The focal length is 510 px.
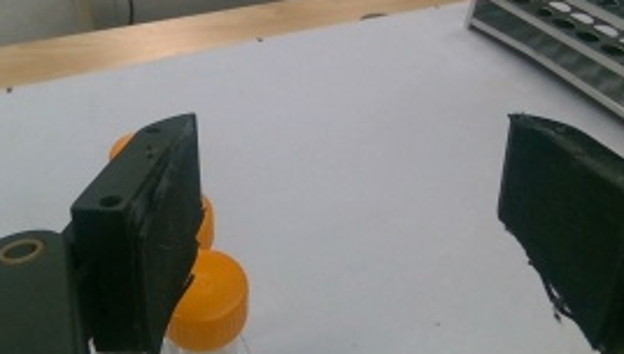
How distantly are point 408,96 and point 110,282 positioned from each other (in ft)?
1.129

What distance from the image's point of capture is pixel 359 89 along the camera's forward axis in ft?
1.288

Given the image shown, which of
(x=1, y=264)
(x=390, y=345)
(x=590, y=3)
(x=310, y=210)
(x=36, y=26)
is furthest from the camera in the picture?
(x=36, y=26)

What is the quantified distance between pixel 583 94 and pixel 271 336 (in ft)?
1.079

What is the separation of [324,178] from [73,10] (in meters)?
1.858

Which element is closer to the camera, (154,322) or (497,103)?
(154,322)

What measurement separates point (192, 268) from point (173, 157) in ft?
0.119

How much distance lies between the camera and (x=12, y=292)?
6.1cm

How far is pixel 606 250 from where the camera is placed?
0.077 m

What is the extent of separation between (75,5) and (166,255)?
2081mm

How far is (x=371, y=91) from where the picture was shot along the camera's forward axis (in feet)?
1.287

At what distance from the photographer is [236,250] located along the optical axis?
274 millimetres

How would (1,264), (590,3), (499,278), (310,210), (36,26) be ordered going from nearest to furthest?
(1,264) < (499,278) < (310,210) < (590,3) < (36,26)

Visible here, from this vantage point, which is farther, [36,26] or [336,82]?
[36,26]

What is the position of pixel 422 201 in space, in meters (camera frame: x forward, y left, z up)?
(0.312, -0.067, -0.015)

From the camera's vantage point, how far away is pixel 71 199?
0.287 metres

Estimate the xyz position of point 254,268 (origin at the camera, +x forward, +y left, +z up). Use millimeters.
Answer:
(266, 30, -47)

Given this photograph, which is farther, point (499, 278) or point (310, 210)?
point (310, 210)

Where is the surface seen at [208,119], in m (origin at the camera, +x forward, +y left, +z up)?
(0.350, 0.072, 0.040)

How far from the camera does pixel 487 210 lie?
12.27 inches

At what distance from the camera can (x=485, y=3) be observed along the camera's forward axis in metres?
0.462

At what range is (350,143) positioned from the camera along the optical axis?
346 mm

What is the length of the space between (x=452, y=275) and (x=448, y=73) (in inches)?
8.14
